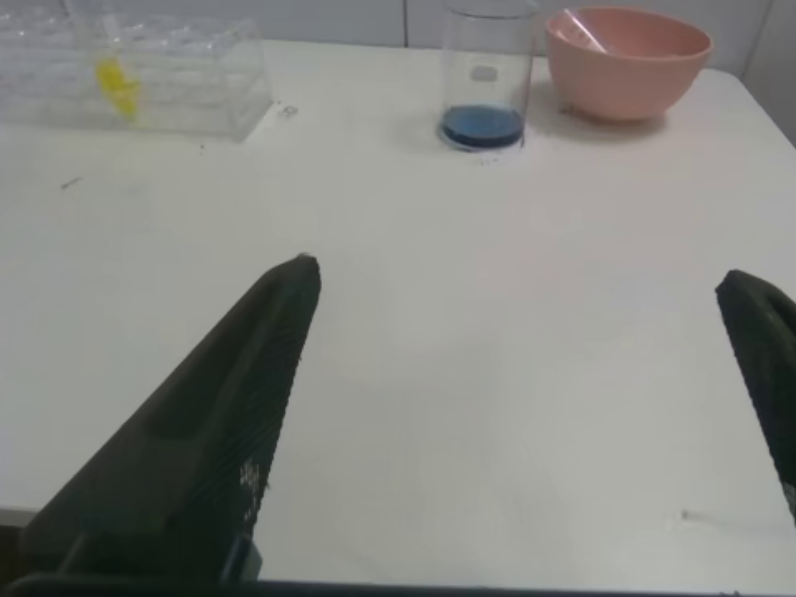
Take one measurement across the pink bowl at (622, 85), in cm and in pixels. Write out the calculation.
Actual size ≈ 12.8 cm
Edges: (549, 63), (703, 63)
Size in pixels = 703 - 549 = 154 px
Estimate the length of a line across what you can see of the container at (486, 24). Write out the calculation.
Actual size ≈ 6.9 cm
Edges: (443, 73), (530, 76)
Size in pixels = √((530 - 443)² + (76 - 73)²) = 87 px
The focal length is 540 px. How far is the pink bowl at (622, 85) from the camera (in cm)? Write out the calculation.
Distance from the camera = focal length · actual size / size in pixels = 540 · 12.8 / 154 = 44.9 cm
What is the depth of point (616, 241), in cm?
36.8
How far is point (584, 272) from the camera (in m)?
0.341
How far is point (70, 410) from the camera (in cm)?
24.9
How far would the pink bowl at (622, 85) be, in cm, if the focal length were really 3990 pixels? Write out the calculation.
Distance from the camera = focal length · actual size / size in pixels = 3990 · 12.8 / 154 = 331.6 cm
